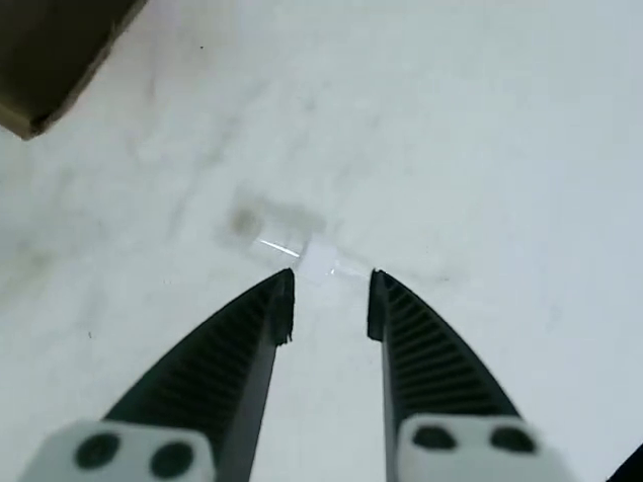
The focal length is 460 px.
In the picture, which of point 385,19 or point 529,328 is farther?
point 529,328

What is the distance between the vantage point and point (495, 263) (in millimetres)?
274

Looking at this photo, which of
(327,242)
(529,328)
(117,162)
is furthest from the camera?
(529,328)

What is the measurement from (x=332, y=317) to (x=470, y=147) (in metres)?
0.119

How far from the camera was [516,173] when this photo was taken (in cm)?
26.5

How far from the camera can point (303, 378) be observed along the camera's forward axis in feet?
0.784

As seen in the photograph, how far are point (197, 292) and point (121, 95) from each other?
0.289 feet

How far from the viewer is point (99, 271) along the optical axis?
0.634 ft

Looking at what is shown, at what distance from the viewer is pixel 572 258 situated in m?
0.297

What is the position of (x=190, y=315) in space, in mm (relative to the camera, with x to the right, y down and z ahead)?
(-60, 34, 211)

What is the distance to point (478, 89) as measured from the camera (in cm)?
24.3

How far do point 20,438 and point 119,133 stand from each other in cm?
13.3

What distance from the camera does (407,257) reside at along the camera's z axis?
24.9 cm

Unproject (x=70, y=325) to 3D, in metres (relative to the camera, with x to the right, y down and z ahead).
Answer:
(-0.104, 0.035, 0.192)

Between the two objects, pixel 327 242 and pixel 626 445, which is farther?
pixel 626 445

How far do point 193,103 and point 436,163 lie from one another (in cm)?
12.6

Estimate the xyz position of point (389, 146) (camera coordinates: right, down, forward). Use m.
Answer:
(0.034, -0.048, 0.229)

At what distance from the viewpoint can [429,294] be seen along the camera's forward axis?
10.29 inches

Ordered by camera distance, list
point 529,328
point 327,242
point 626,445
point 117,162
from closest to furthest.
point 117,162 → point 327,242 → point 529,328 → point 626,445

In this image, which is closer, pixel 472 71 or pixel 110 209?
pixel 110 209

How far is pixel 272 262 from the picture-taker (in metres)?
0.221

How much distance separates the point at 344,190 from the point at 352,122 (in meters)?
0.033

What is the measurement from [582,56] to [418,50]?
11.7 cm
